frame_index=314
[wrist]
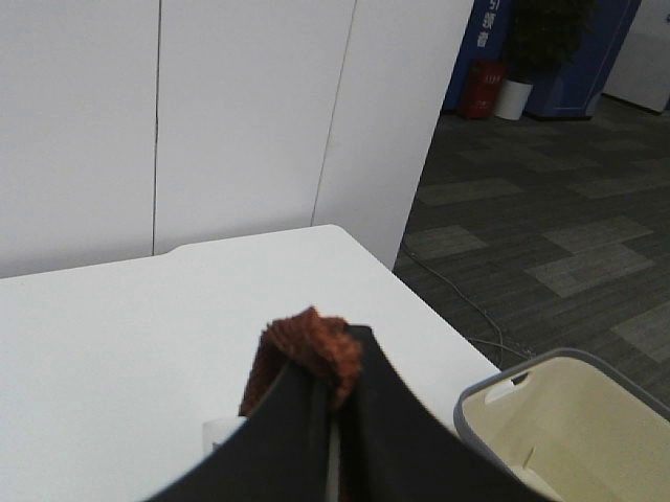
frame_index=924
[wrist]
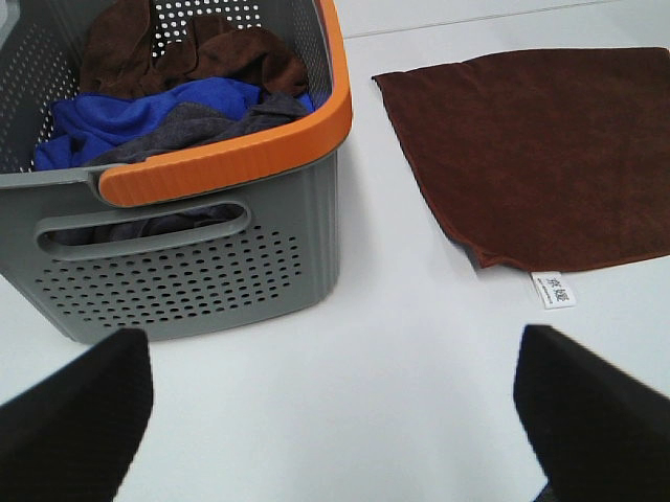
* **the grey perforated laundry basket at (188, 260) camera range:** 33.0 centimetres.
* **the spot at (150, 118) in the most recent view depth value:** 46.9 centimetres.
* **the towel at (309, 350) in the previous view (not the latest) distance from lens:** 9.9 centimetres.
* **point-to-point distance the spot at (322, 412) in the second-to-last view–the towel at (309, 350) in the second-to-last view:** 1.7 centimetres.
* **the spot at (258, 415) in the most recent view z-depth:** 36.7 centimetres.
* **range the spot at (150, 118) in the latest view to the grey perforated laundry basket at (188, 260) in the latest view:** 19.8 centimetres.
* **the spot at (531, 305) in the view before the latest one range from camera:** 244.6 centimetres.
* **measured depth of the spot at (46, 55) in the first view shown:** 80.6 centimetres.
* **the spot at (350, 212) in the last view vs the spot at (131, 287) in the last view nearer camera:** The spot at (131, 287) in the last view.
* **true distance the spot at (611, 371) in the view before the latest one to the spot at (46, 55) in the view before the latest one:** 91.9 centimetres.
